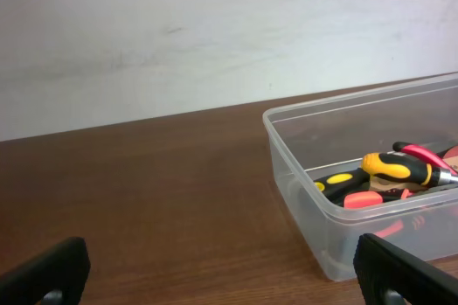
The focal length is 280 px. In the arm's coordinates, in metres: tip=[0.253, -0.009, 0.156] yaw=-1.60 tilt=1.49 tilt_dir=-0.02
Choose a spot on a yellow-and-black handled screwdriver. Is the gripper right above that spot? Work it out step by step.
Yellow-and-black handled screwdriver: pixel (392, 167)
Where the gripper would land: below the picture
Gap right in the picture: about 0.172 m
Gap up in the picture: about 0.192 m
Picture right, in the arm's axes = (cos(yaw), sin(yaw)) = (cos(-1.60), sin(-1.60)) = (-0.029, -1.000)
Picture up, in the arm's axes = (-sin(yaw), cos(yaw)) = (1.000, -0.029)
Move = gap right * picture right + gap up * picture up = 0.172 * (-0.029, -1.000) + 0.192 * (1.000, -0.029) = (0.187, -0.178) m
Goal = tip + move = (0.253, -0.009) + (0.187, -0.178) = (0.440, -0.187) m
Length of the move = sqrt(0.187^2 + (-0.178)^2) = 0.258 m
Lined up (within 0.02 m)? 0.258 >= 0.02, so no
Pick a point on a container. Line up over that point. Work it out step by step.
Container: pixel (441, 110)
Where the gripper would land: below the picture
Gap right in the picture: about 0.279 m
Gap up in the picture: about 0.285 m
Picture right, in the arm's axes = (cos(yaw), sin(yaw)) = (cos(-1.60), sin(-1.60)) = (-0.029, -1.000)
Picture up, in the arm's axes = (-sin(yaw), cos(yaw)) = (1.000, -0.029)
Move = gap right * picture right + gap up * picture up = 0.279 * (-0.029, -1.000) + 0.285 * (1.000, -0.029) = (0.277, -0.287) m
Goal = tip + move = (0.253, -0.009) + (0.277, -0.287) = (0.530, -0.296) m
Length of the move = sqrt(0.277^2 + (-0.287)^2) = 0.399 m
Already lined up (within 0.02 m)? 0.399 >= 0.02, so no
